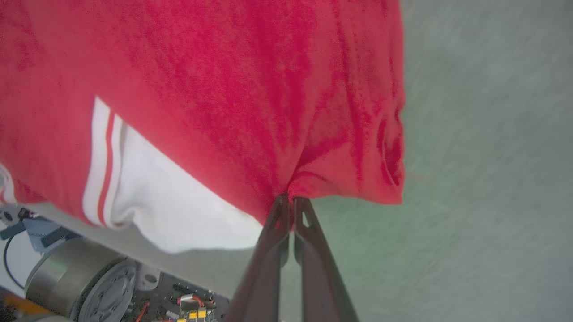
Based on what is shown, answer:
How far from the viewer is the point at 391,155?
4.03 inches

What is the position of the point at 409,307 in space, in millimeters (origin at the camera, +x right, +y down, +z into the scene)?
(87, 104, 152)

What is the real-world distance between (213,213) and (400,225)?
11.3cm

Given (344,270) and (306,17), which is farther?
(344,270)

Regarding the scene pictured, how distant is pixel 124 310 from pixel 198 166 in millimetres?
557

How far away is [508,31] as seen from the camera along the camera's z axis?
0.089 metres

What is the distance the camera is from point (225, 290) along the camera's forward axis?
17.5 centimetres

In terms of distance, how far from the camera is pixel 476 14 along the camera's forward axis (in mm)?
88

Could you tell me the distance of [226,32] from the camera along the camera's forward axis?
0.096 metres

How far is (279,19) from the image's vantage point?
89 mm

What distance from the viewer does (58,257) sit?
36.0cm

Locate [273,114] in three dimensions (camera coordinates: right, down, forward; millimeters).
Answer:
(-6, -22, 105)

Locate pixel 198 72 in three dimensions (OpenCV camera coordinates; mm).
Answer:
(-42, -42, 105)

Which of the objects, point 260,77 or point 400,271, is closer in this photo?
point 260,77

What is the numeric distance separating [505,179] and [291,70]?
123 millimetres

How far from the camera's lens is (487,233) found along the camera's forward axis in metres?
0.124

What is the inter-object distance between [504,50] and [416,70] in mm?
38

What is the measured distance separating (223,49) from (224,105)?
0.083ft

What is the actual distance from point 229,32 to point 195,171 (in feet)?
0.242

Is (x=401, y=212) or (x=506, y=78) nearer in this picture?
(x=506, y=78)

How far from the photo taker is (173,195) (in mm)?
137
